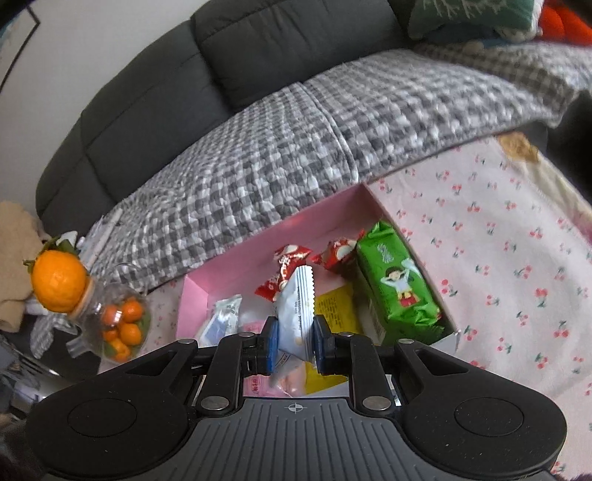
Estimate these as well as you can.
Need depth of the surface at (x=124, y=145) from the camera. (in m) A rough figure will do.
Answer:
0.78 metres
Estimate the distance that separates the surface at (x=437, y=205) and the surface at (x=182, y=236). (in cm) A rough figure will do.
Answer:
36 centimetres
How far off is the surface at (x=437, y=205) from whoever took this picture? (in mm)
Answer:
278 millimetres
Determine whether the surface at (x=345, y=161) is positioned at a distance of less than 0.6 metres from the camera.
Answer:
yes
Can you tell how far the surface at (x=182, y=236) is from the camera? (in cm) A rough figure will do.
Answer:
40 centimetres
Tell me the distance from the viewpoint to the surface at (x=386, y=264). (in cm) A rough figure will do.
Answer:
20 centimetres
